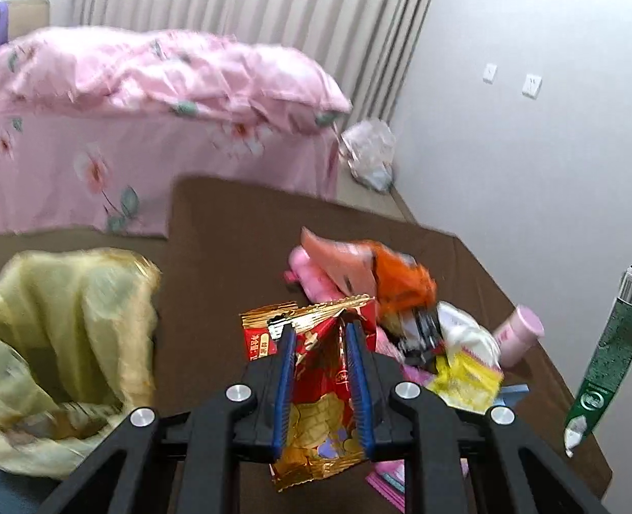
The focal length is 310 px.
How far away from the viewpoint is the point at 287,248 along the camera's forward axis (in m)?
0.374

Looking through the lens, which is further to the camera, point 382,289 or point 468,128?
point 468,128

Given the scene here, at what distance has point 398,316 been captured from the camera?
0.287 meters

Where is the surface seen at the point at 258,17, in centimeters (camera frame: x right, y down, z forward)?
(-40.1, -165.2, 167.2)

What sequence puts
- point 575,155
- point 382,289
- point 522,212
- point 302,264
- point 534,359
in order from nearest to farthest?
point 382,289 → point 302,264 → point 534,359 → point 575,155 → point 522,212

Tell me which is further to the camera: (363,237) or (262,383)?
(363,237)

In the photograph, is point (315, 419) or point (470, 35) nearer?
point (315, 419)

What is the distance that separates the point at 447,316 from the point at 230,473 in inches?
12.73

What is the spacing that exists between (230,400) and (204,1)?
2466 mm

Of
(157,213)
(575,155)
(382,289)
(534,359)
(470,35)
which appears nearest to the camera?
(382,289)

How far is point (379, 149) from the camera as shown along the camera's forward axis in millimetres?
1818

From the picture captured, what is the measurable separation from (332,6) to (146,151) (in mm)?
1974

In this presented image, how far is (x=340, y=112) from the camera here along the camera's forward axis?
461mm

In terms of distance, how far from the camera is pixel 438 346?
277 mm

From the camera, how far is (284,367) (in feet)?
0.296

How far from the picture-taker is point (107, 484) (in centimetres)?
4.4

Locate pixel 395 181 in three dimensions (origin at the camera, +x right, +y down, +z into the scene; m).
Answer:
(0.519, -0.494, 1.964)

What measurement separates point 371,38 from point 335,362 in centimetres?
238.1

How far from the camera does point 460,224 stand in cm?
126.9

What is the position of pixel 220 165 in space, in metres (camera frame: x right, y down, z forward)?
(-0.174, -0.166, 0.534)

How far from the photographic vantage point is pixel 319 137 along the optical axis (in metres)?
0.538

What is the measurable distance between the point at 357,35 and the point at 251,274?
2.196 metres

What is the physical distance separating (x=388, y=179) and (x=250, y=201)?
1.639m
